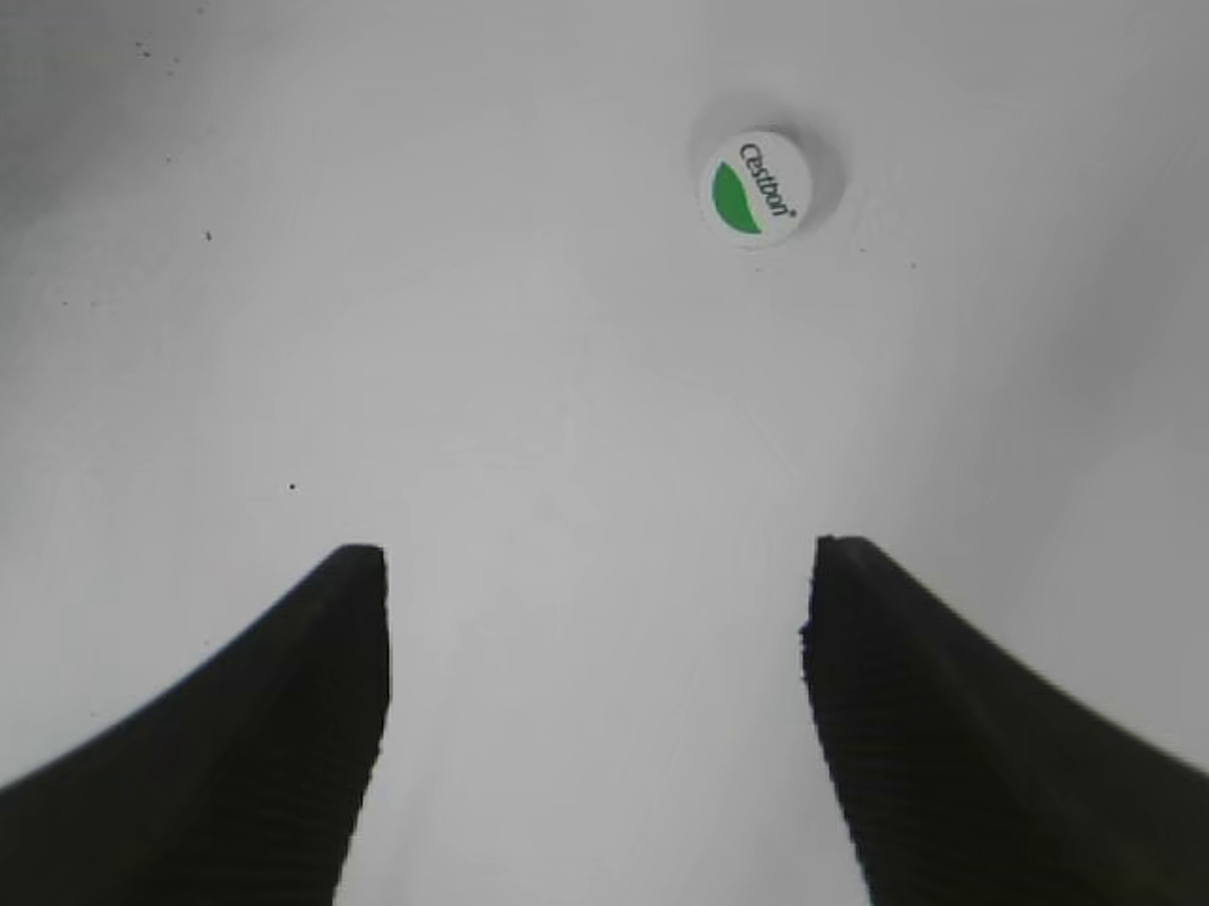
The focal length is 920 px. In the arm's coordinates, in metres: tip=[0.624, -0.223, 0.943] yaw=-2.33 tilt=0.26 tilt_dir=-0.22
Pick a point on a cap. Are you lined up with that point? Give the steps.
Cap: pixel (756, 184)
Spot straight below the gripper: (661, 401)
Gap right in the image ~ 0.025 m
Gap up in the image ~ 0.059 m
Image right, in the arm's axes = (cos(yaw), sin(yaw)) = (cos(-2.33), sin(-2.33)) = (-0.688, -0.725)
Image up, in the arm's axes = (-sin(yaw), cos(yaw)) = (0.725, -0.688)
Move = gap right * image right + gap up * image up = 0.025 * (-0.688, -0.725) + 0.059 * (0.725, -0.688) = (0.026, -0.059) m
Goal = tip + move = (0.624, -0.223) + (0.026, -0.059) = (0.650, -0.282) m
Distance to move = sqrt(0.026**2 + (-0.059)**2) = 0.064 m
Lined up (within 0.02 m)? 0.064 >= 0.02, so no
